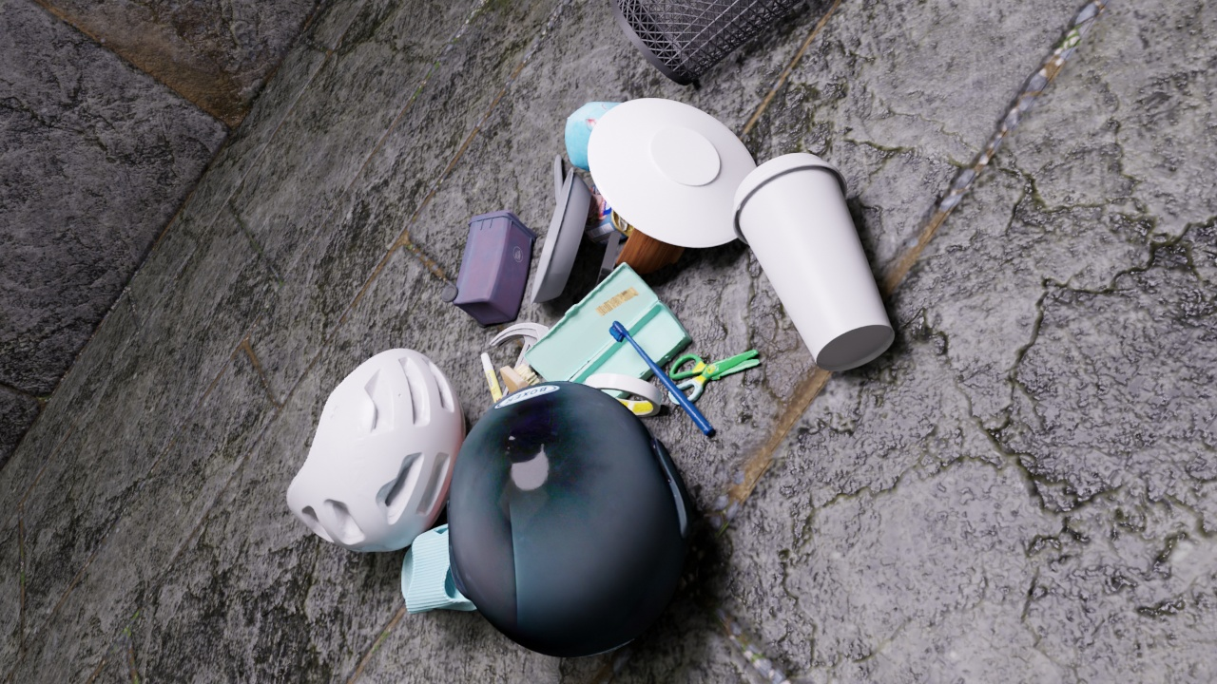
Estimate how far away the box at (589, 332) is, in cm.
110.8
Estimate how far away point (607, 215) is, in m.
1.22
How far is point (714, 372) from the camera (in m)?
1.01
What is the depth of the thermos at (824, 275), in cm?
92.8
